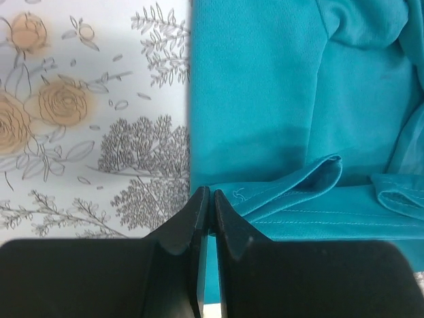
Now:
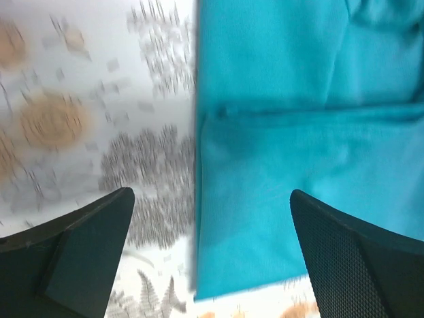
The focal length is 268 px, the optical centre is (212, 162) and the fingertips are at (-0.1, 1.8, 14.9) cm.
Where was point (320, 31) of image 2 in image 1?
[300, 50]
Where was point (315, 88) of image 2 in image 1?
[300, 103]
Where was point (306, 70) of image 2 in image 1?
[290, 85]
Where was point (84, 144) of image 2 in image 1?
[88, 125]
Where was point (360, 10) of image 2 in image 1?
[339, 32]
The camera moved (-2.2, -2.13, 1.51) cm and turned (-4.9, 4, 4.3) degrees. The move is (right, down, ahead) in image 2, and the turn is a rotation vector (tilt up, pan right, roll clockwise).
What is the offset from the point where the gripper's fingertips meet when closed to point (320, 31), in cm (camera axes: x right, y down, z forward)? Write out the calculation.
Same point in image 1: (300, 50)
Lens distortion: small
Without the rotation = (300, 50) rotated by (4.9, -4, -4.3) degrees = (273, 19)
Shift in x = 273 - 320 = -47 px
Pixels from centre = 273 - 212 = 61 px
Depth = (focal length * move right - pixels from centre * move ahead) / shift = (268 * (-2.2) - 61 * 1.51) / (-47) = (-589.6 - 92.11) / (-47) = -681.71 / (-47) = 14.5 cm
Right of the camera = (x - centre x) * depth / focal length = (320 - 212) * 14.5 / 268 = 5.8 cm
Down from the camera = (y - centre y) * depth / focal length = (31 - 162) * 14.5 / 268 = -7.1 cm
Offset = (right, down, depth) - fingertips = (5.8, -7.1, 14.5) - (-0.1, 1.8, 14.9) = (5.9, -8.9, -0.4) cm
Between the fingers? no
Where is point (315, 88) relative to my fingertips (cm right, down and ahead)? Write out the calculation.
Same point in image 1: (300, 103)
Lens distortion: small
Without the rotation = (300, 103) rotated by (4.9, -4, -4.3) degrees = (276, 74)
Shift in x = 276 - 315 = -39 px
Pixels from centre = 276 - 212 = 64 px
Depth = (focal length * move right - pixels from centre * move ahead) / shift = (268 * (-2.2) - 64 * 1.51) / (-39) = (-589.6 - 96.64) / (-39) = -686.24 / (-39) = 17.6 cm
Right of the camera = (x - centre x) * depth / focal length = (315 - 212) * 17.6 / 268 = 6.8 cm
Down from the camera = (y - centre y) * depth / focal length = (88 - 162) * 17.6 / 268 = -4.9 cm
Offset = (right, down, depth) - fingertips = (6.8, -4.9, 17.6) - (-0.1, 1.8, 14.9) = (6.9, -6.7, 2.7) cm
Between the fingers? no
